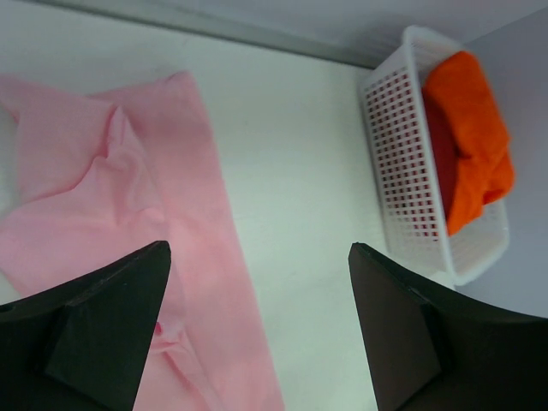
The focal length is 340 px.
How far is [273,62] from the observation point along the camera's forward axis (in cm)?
38.5

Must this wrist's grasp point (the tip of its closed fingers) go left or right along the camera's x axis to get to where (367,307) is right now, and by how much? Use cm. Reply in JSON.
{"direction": "right", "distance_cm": 4.0}

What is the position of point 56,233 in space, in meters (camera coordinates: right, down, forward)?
(-0.150, 0.016, 0.232)

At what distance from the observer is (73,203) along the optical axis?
0.241 metres

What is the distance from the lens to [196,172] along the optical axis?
308 mm

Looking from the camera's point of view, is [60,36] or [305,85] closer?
[60,36]

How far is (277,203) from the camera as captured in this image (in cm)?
37.0

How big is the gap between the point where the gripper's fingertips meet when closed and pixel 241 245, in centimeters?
18.5

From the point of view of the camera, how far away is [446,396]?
70 millimetres

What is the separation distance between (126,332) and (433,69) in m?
0.581

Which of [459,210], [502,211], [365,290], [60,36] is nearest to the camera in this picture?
[365,290]

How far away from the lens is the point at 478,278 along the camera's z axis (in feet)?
2.176

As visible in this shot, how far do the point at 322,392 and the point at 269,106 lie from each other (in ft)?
1.092

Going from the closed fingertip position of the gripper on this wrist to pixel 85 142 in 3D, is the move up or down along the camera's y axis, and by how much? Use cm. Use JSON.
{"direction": "up", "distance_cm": 6.8}

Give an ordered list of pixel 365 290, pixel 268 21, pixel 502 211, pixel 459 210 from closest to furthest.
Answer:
1. pixel 365 290
2. pixel 268 21
3. pixel 459 210
4. pixel 502 211

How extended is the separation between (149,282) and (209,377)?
0.679ft

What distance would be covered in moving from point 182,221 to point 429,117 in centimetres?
36.9

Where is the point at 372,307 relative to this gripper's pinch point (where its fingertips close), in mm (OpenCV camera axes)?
(40, 16, -36)

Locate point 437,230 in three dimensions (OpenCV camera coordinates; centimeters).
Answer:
(21.5, 2.6, 42.8)

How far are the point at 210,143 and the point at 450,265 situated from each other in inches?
13.15

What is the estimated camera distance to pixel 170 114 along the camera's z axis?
11.68 inches

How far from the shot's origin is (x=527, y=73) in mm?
557

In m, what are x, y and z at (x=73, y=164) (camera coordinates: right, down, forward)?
(-0.145, -0.034, 0.243)

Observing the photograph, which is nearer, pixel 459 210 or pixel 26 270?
pixel 26 270

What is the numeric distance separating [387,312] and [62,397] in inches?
3.43

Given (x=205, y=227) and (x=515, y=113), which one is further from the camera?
(x=515, y=113)

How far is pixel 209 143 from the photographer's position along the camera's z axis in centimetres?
31.9
